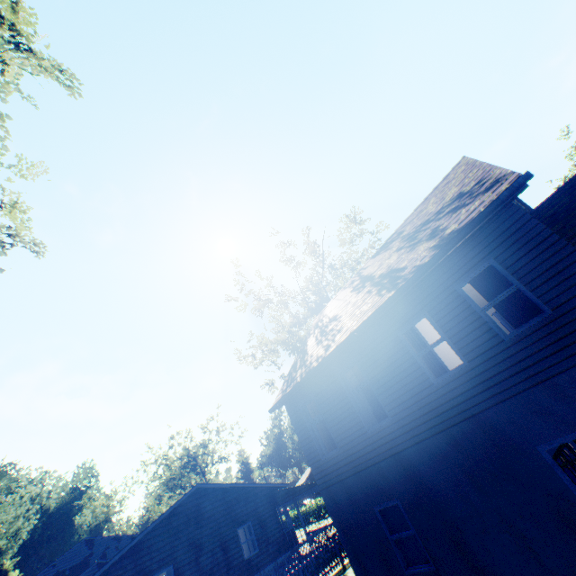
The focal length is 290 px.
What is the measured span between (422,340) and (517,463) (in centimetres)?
322

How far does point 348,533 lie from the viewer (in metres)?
9.31

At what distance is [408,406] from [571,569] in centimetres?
385

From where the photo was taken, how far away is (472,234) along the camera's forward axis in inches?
271

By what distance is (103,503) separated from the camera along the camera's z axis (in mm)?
78062

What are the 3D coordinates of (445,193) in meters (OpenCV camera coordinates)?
(5.76, -3.45, 10.55)

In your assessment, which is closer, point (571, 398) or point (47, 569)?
point (571, 398)

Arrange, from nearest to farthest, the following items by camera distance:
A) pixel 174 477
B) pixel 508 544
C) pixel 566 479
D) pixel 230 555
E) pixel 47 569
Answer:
pixel 566 479 < pixel 508 544 < pixel 230 555 < pixel 47 569 < pixel 174 477

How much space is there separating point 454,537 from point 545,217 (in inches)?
377

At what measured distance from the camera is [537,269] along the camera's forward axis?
19.8 feet

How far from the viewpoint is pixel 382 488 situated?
8.48 meters

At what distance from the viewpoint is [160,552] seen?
15.7 m

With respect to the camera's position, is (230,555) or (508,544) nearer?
(508,544)

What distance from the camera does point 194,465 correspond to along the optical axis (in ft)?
174

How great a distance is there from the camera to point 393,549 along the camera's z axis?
320 inches

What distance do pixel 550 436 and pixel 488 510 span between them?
2305 mm

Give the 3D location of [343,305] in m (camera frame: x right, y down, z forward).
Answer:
(2.53, 0.80, 13.16)

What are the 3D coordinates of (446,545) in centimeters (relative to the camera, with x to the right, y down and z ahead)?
(392, 636, 711)

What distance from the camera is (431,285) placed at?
7.68m

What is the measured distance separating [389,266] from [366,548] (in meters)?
9.01

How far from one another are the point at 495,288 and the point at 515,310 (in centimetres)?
65

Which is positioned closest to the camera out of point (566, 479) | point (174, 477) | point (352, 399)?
point (566, 479)

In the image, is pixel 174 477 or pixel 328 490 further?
pixel 174 477
